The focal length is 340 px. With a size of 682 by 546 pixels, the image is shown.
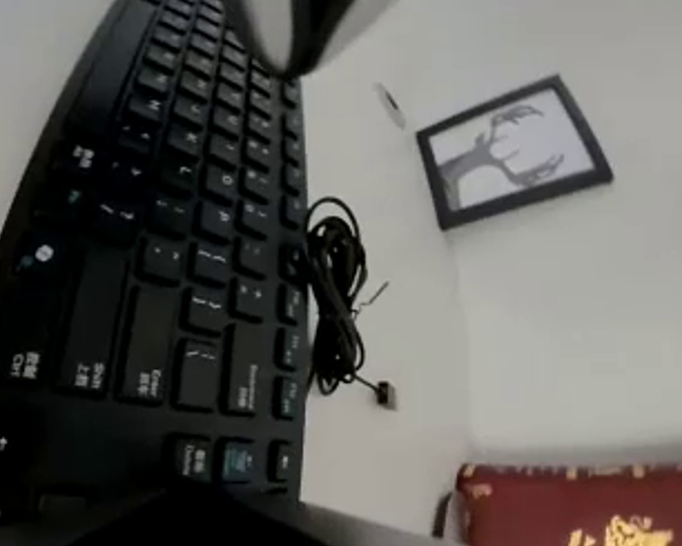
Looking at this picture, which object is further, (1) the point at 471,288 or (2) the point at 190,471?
(1) the point at 471,288

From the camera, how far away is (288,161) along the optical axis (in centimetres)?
16.1

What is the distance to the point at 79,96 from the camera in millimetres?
96

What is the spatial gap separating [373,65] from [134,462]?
50.6 cm

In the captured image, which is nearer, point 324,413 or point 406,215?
point 324,413

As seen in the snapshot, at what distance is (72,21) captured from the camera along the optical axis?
0.096 meters

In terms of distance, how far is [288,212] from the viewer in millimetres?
148

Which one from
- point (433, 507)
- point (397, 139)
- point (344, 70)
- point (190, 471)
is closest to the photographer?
point (190, 471)

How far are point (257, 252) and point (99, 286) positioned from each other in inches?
2.41

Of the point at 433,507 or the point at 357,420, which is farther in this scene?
the point at 433,507

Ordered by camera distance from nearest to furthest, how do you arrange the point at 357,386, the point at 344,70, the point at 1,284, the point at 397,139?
the point at 1,284 → the point at 357,386 → the point at 344,70 → the point at 397,139

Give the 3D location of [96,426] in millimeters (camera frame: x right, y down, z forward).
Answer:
(-67, 44, 72)

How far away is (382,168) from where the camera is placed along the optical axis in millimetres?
315

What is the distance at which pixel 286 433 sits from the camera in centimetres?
12.1

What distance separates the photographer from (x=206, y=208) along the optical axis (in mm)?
117

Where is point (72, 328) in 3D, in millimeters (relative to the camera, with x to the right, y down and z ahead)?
(-75, 14, 73)

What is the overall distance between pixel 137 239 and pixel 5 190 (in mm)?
45

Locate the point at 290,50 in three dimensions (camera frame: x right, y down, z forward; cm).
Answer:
(-1.0, -6.8, 9.8)

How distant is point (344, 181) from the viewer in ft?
0.782

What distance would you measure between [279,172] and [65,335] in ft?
0.381

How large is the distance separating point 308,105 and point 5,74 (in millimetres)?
191

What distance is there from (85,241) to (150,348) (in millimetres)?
41

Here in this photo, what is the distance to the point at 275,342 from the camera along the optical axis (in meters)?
0.126
